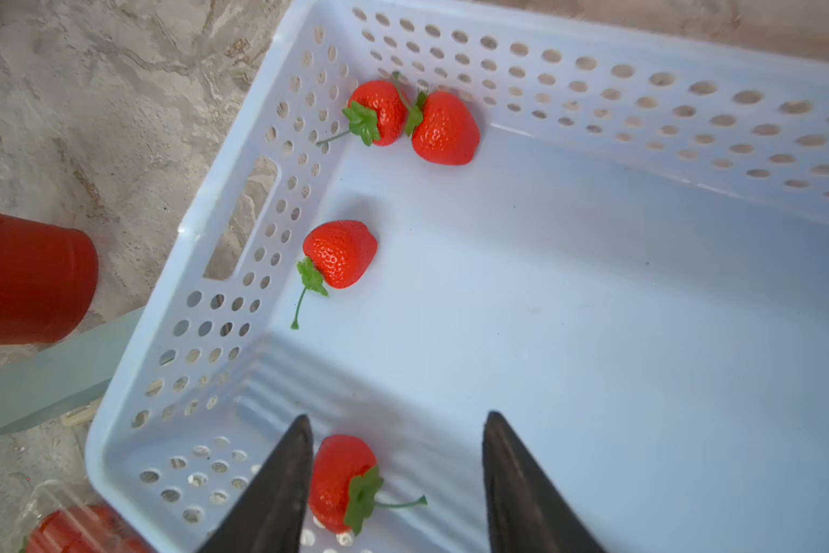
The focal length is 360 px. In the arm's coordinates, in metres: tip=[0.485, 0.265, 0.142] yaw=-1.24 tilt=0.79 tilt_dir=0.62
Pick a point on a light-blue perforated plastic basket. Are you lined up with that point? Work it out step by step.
Light-blue perforated plastic basket: at (696, 340)
Spot straight below the gripper: (461, 385)
Offset right in the image ~ 0.119 m
Offset up in the image ~ 0.025 m
Image right, in the arm's axes = (cos(yaw), sin(yaw)) = (cos(-1.24), sin(-1.24)) = (0.325, -0.946)
Image up, in the arm's axes = (-sin(yaw), cos(yaw)) = (0.946, 0.325)
Move = offset right * image right + offset up * image up = 0.119 * (0.325, -0.946) + 0.025 * (0.946, 0.325) = (0.062, -0.104) m
New position = tip + move = (0.485, 0.265) + (0.062, -0.104) = (0.547, 0.161) m
Length of the move = sqrt(0.062**2 + (-0.104)**2) = 0.121 m
Lined up (within 0.02 m)? 0.121 >= 0.02, so no
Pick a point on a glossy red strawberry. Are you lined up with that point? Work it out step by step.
Glossy red strawberry: at (445, 138)
Spot straight below the gripper: (461, 385)
Offset right in the image ~ -0.001 m
Offset up in the image ~ 0.130 m
Image right, in the arm's axes = (cos(yaw), sin(yaw)) = (cos(-1.24), sin(-1.24)) = (0.325, -0.946)
Image up, in the arm's axes = (-sin(yaw), cos(yaw)) = (0.946, 0.325)
Move = offset right * image right + offset up * image up = -0.001 * (0.325, -0.946) + 0.130 * (0.946, 0.325) = (0.123, 0.043) m
New position = tip + move = (0.485, 0.265) + (0.123, 0.043) = (0.608, 0.308) m
Length of the move = sqrt(0.123**2 + 0.043**2) = 0.130 m
Lined up (within 0.02 m)? 0.130 >= 0.02, so no
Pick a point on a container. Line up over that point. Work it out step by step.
Container: at (1, 275)
Spot straight below the gripper: (461, 385)
Offset right in the image ~ -0.295 m
Offset up in the image ~ 0.059 m
Image right, in the arm's axes = (cos(yaw), sin(yaw)) = (cos(-1.24), sin(-1.24)) = (0.325, -0.946)
Image up, in the arm's axes = (-sin(yaw), cos(yaw)) = (0.946, 0.325)
Move = offset right * image right + offset up * image up = -0.295 * (0.325, -0.946) + 0.059 * (0.946, 0.325) = (-0.040, 0.298) m
New position = tip + move = (0.485, 0.265) + (-0.040, 0.298) = (0.445, 0.563) m
Length of the move = sqrt((-0.040)**2 + 0.298**2) = 0.301 m
Lined up to begin with (within 0.02 m)? 0.301 >= 0.02, so no
